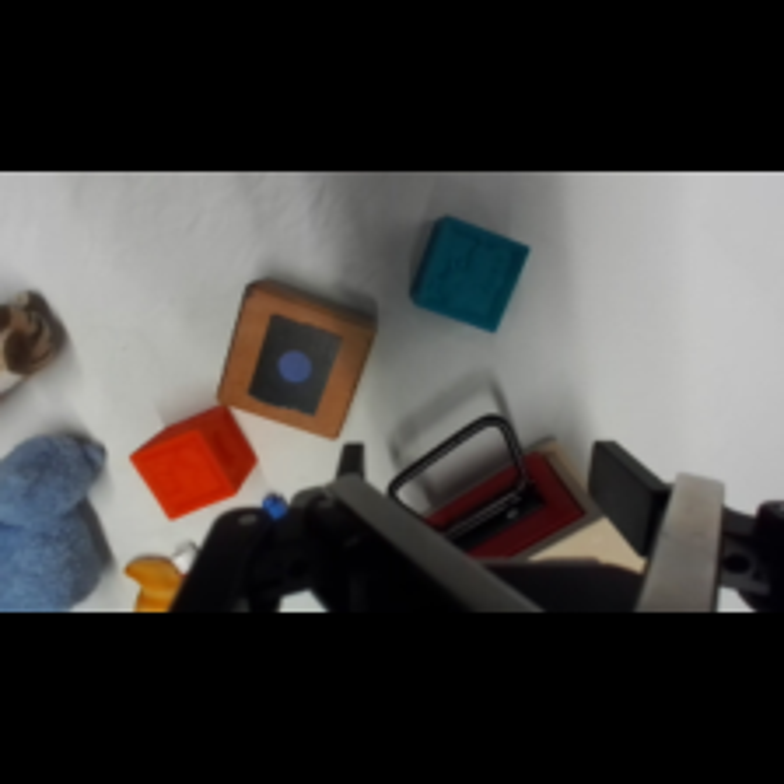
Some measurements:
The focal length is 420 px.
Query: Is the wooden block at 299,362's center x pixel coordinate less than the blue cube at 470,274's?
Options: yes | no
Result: yes
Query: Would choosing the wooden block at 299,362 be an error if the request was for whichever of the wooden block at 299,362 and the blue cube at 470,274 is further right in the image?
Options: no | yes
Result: yes
